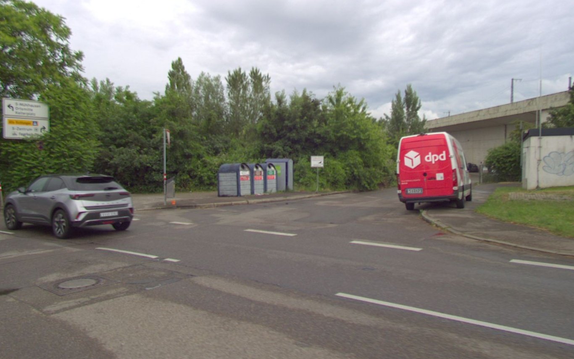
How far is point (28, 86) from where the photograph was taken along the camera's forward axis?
81.2 ft

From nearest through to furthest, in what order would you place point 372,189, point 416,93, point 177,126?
point 177,126 → point 372,189 → point 416,93

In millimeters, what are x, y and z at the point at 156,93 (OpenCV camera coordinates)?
(-11676, -7488, 37102)

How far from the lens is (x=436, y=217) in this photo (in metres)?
12.0

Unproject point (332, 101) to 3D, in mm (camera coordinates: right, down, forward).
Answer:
(3217, -5439, 30064)

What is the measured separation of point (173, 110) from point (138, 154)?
4013 millimetres

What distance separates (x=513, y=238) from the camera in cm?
877

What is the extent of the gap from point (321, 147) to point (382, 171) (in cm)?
678

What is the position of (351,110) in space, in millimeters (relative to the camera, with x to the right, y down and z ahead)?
(5010, -5237, 32681)

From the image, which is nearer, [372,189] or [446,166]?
[446,166]

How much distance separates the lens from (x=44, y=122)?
20.3 meters

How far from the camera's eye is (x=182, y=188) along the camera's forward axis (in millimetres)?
27249

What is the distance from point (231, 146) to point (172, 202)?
1480 cm

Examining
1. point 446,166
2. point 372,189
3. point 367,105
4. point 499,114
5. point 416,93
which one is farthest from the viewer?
point 499,114

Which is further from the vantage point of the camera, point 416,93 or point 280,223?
point 416,93

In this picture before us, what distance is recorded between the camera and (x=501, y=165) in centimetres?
3881

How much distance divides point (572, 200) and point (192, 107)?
2355 cm

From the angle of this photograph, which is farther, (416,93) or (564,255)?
(416,93)

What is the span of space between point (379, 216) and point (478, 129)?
73765 millimetres

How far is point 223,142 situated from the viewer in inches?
1213

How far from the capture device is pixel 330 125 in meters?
31.5

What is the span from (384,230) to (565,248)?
12.7 ft

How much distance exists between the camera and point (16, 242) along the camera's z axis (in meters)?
9.11
